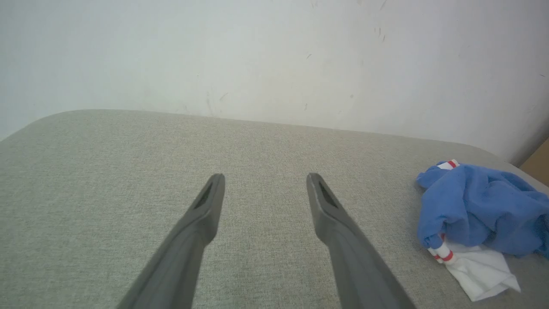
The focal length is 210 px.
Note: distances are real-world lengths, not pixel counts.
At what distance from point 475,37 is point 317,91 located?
0.456 metres

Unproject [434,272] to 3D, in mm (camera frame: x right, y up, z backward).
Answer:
(152, -118, -196)

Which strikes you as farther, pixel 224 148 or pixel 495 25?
pixel 495 25

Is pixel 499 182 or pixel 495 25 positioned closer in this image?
pixel 499 182

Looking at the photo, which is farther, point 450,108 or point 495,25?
point 450,108

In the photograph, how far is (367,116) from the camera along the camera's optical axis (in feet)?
2.104

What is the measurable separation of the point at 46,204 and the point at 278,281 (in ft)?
0.743

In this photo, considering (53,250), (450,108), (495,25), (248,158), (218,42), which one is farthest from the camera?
(450,108)

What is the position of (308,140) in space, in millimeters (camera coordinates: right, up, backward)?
(60, 15, -376)

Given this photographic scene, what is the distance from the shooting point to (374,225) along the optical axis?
0.225 m

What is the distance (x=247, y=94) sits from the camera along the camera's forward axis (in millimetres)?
552

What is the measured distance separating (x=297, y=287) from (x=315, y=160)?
18.1 cm

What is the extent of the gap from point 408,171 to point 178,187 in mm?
336

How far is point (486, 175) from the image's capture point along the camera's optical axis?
0.219 meters

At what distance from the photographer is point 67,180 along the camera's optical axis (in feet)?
0.713

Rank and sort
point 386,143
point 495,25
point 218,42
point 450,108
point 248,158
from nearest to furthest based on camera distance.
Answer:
point 248,158
point 386,143
point 218,42
point 495,25
point 450,108

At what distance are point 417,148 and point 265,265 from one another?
40.7 cm

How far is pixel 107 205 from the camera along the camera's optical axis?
0.644 ft

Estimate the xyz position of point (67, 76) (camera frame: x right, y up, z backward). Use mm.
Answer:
(-476, 168, -464)

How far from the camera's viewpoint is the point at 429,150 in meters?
0.436

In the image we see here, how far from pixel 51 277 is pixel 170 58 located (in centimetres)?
45.8

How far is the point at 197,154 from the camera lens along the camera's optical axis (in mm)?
283

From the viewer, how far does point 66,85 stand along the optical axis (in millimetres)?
475
